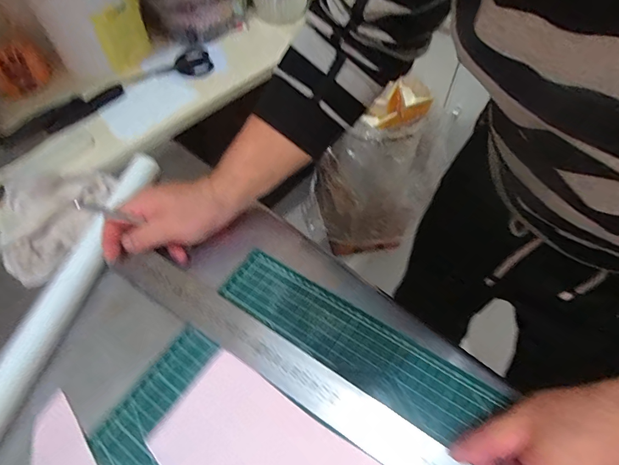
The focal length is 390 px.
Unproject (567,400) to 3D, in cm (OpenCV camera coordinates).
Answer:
(17.8, 11.7, 27.1)

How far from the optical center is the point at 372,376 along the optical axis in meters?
0.34

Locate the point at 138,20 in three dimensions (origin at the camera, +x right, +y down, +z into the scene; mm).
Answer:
(-261, -321, 591)

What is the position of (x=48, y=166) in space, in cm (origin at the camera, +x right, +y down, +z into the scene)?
(-33.6, -8.4, 48.3)

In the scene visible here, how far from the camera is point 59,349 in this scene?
353 mm

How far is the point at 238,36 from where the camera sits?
663 mm

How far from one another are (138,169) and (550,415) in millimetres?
468

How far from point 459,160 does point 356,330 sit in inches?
14.77

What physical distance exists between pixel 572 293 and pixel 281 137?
36.2 cm

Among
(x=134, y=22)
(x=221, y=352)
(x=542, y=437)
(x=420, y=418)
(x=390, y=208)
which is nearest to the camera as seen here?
(x=542, y=437)

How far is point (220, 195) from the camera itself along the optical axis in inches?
15.10

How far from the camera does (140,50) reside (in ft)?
2.01

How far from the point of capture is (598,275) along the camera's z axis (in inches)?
17.04

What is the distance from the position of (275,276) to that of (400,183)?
0.78m

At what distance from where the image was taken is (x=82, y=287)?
385mm

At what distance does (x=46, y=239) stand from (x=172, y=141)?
21.3cm

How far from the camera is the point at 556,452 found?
9.84 inches

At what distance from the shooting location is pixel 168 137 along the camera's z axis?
0.54 meters

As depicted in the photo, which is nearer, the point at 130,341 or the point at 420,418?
the point at 420,418

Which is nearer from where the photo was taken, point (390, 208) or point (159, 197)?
point (159, 197)

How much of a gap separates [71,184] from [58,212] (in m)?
0.04

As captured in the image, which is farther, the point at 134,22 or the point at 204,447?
the point at 134,22

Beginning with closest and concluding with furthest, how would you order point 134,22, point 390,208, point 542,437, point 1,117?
point 542,437 < point 1,117 < point 134,22 < point 390,208
